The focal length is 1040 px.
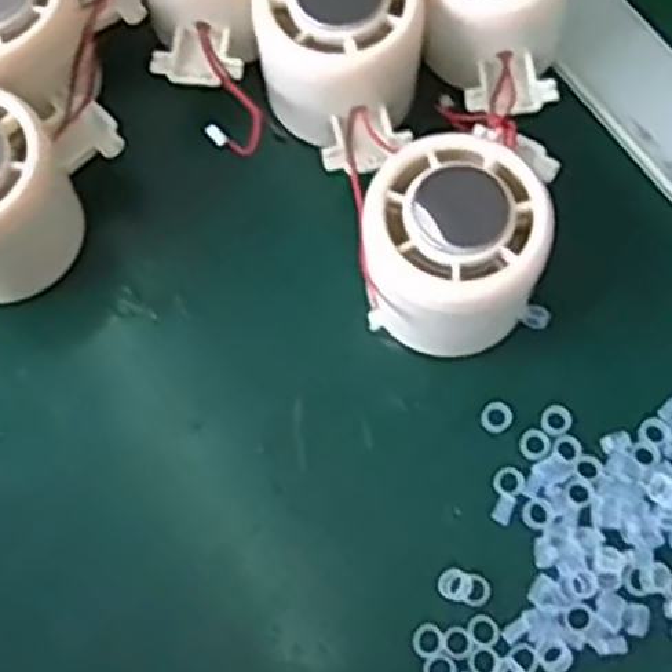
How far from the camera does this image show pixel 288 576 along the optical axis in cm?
32.5

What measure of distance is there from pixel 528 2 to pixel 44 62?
0.160 m

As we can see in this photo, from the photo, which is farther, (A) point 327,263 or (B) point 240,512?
(A) point 327,263

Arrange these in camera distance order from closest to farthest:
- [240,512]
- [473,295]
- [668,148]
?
[473,295], [240,512], [668,148]

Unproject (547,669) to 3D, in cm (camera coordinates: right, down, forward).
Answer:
(6.2, 9.8, 31.0)

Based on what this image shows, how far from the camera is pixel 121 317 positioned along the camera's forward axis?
1.155 ft

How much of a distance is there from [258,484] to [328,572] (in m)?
0.035

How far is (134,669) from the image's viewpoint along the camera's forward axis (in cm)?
31.6

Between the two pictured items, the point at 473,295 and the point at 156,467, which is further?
the point at 156,467

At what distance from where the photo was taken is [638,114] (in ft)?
1.233

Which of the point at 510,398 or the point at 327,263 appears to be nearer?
the point at 510,398

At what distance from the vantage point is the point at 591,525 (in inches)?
12.76

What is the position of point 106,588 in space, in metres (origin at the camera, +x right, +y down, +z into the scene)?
(-0.070, 0.077, 0.325)

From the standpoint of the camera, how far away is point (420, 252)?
30.5cm

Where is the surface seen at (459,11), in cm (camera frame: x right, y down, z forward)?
(4.1, -10.7, 33.9)

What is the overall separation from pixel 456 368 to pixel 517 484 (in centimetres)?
4.3

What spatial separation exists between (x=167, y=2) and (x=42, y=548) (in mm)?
185

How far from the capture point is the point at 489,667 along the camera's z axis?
0.311m

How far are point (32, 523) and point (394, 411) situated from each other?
0.393 feet

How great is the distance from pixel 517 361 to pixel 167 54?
0.159 metres

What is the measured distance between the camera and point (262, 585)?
0.324 metres

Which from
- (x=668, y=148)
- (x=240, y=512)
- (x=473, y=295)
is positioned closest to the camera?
(x=473, y=295)

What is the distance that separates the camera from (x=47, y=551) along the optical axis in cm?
32.9
